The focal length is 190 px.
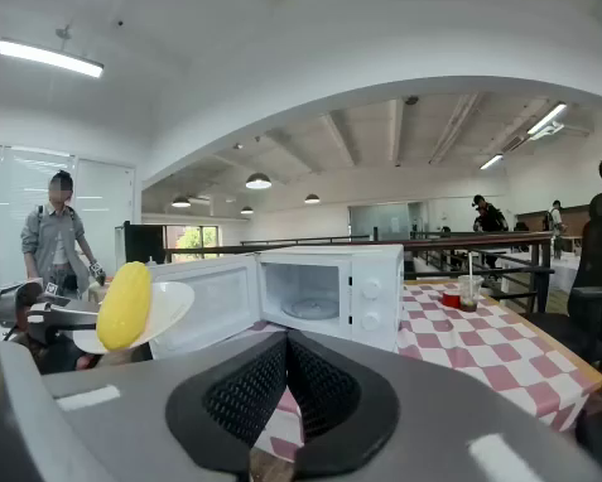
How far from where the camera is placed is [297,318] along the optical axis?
1.886ft

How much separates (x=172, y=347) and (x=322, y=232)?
483.5 cm

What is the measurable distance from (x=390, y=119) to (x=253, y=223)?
4.177 meters

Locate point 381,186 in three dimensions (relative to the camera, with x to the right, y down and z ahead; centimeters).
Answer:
(223.4, -149.3, 494.8)

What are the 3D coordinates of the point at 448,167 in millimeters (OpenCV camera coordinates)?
(3981, -1929, 4243)

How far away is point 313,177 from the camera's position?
5301mm

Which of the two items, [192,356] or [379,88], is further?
[379,88]

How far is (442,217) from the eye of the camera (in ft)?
14.464

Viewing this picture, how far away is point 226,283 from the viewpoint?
53.9 centimetres

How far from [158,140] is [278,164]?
286.1 cm

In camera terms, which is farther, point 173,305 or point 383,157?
point 383,157

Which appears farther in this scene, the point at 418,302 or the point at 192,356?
the point at 418,302

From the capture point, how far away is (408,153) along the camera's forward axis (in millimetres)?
4329

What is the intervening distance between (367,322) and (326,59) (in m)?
1.864

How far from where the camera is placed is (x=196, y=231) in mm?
4538

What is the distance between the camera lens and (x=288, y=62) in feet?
4.361

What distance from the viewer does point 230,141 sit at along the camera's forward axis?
1.767m

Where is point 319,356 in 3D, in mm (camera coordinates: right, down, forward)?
(9, 53, 81)

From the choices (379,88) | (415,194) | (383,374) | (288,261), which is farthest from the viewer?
(415,194)

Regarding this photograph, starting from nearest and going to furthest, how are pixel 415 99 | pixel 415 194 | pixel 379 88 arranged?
pixel 379 88
pixel 415 99
pixel 415 194

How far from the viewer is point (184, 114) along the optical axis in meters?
1.902

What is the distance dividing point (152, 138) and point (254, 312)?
3306 mm

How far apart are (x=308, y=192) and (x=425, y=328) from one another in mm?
5077
